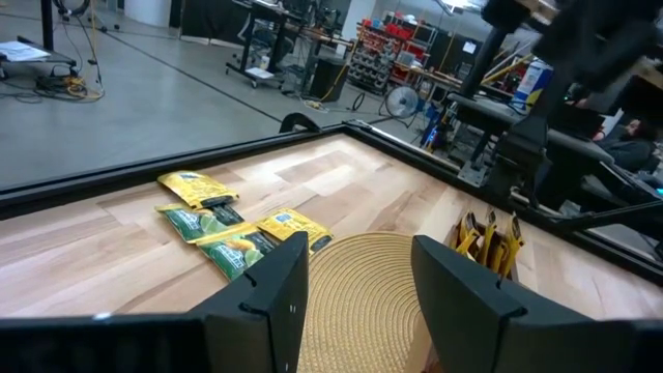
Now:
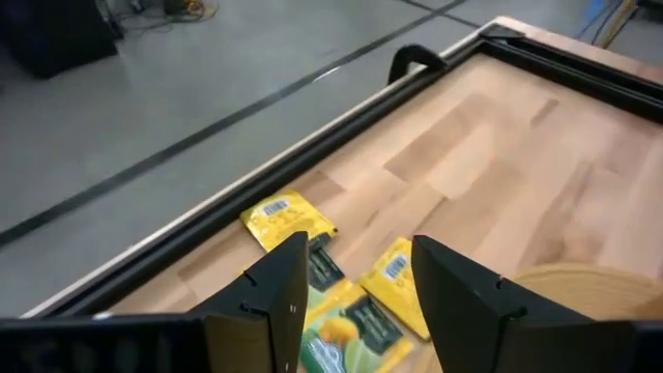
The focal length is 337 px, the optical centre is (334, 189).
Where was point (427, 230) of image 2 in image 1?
[305, 207]
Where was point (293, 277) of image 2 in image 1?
on the gripper
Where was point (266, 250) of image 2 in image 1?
[180, 198]
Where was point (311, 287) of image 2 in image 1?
[218, 221]
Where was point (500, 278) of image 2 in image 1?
on the gripper
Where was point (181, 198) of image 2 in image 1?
hidden
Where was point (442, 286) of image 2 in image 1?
on the gripper
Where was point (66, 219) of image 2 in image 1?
out of view
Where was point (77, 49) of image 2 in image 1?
out of view
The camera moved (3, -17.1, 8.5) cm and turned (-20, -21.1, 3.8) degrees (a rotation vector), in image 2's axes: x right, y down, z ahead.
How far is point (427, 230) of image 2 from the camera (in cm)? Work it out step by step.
Same point in image 1: (305, 207)
Lens distortion: small
With the camera's turn undone = (305, 207) rotated by (20, 21.1, -3.8) degrees = (432, 81)
Parallax in y = 81 − 230 = -149 px
Pixels from centre = 81 − 189 = -108 px
Depth = (focal length × move down − pixels from centre × move ahead) ÷ parallax = (337 × (-17.1) − (-108) × 8.5) ÷ (-149) = (-5762.7 − (-918)) ÷ (-149) = -4844.7 ÷ (-149) = 32.5 cm
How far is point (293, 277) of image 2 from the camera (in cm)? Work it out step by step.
Same point in image 1: it moves with the camera, so can't triangulate
Depth ≈ 7.9 cm
